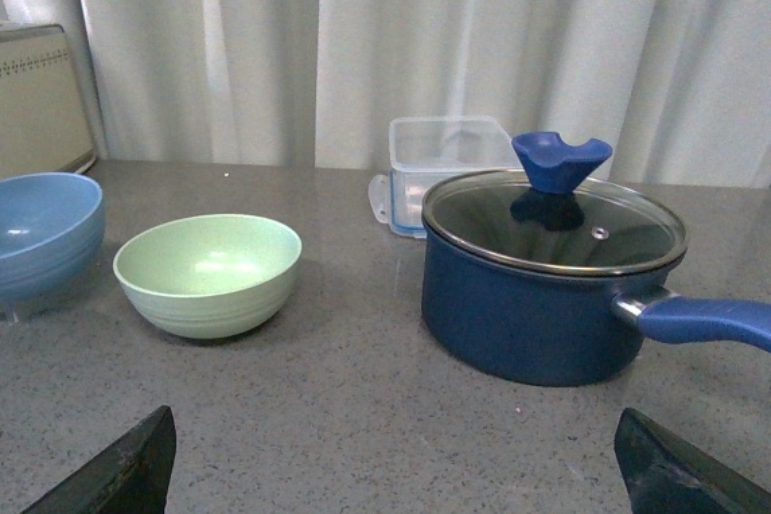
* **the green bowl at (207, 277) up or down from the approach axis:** Down.
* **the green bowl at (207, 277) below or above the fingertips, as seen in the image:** Above.
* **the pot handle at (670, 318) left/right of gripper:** Right.
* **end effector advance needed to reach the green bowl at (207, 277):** 316 millimeters.
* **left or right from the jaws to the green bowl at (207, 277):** Left.
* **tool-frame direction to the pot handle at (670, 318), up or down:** Down.
